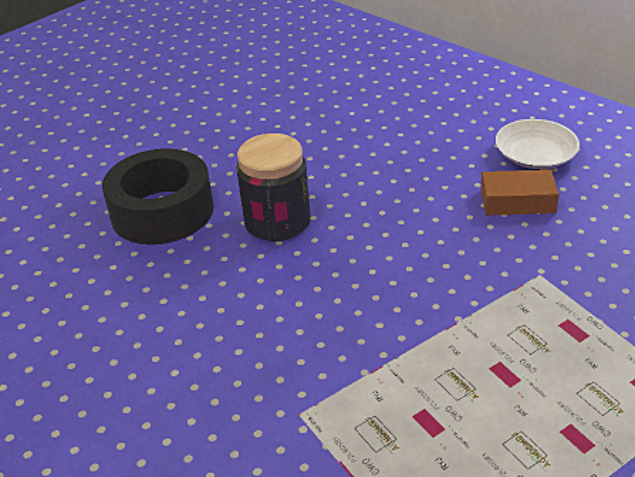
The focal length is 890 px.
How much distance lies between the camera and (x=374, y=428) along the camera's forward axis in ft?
2.564

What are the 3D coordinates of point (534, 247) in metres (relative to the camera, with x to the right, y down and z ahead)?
(0.234, 0.010, 0.947)

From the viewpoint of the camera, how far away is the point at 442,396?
80.2 cm

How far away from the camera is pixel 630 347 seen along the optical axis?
0.830 meters

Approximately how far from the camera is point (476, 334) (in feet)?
2.810

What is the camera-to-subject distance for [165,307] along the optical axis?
3.003 feet

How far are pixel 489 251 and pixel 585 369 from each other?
183mm

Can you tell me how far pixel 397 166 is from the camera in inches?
42.35

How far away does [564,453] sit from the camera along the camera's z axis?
746mm

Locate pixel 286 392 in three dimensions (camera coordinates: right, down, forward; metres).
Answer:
(-0.028, 0.140, 0.819)

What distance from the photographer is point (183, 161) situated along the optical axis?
1.027 meters

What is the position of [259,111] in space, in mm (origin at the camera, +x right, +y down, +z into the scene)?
(-77, -170, 1190)

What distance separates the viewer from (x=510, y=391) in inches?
31.53
